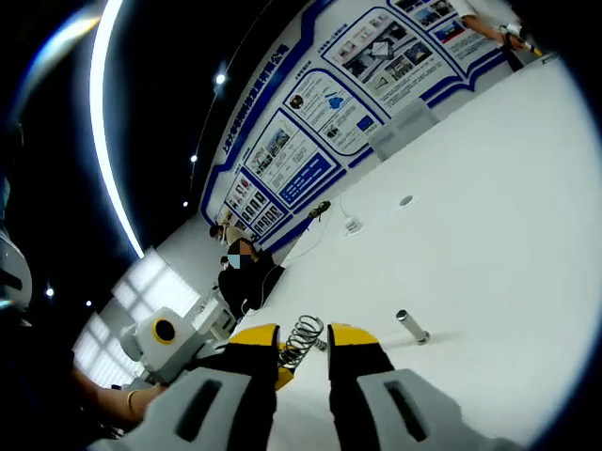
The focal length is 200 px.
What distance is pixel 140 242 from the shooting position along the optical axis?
3.470 m

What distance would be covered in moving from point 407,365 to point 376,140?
110.2cm

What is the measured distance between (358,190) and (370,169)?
1466 mm

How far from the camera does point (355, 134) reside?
1.966 metres

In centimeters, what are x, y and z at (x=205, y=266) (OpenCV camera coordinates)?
(-237.7, 82.0, 427.6)

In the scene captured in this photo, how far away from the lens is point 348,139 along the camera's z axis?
80.41 inches

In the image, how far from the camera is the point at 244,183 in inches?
127.81

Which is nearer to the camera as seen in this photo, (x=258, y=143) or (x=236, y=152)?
(x=258, y=143)

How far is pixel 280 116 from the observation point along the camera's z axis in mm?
2181

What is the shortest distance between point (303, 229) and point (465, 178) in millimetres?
3107

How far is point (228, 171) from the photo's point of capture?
3.217m

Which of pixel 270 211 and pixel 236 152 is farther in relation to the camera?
pixel 270 211

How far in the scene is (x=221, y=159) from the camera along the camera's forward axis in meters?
3.106

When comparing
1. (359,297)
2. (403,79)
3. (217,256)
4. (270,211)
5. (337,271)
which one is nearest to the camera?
(359,297)

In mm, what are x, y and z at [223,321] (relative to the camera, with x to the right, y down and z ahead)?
(-1680, 1854, 3546)

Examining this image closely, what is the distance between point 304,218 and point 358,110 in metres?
1.877

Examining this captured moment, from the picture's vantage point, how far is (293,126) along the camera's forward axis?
220.2cm
